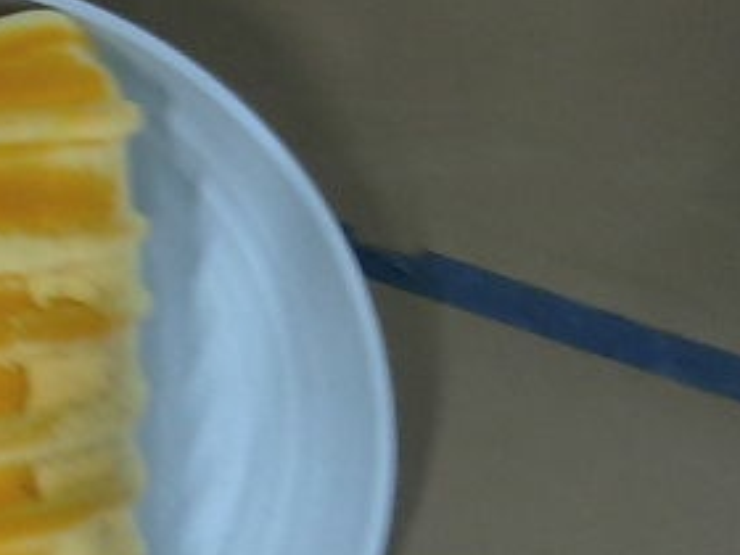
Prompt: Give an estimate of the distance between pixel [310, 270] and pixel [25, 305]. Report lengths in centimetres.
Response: 6.2 centimetres.

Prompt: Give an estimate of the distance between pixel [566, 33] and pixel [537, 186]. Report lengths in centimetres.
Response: 3.4 centimetres.

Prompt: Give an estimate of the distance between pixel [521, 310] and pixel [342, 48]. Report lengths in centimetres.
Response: 7.1 centimetres.

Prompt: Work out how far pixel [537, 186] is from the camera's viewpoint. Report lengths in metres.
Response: 0.275 metres.

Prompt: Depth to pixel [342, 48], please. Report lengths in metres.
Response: 0.262 metres.

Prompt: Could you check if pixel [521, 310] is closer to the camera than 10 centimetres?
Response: No.

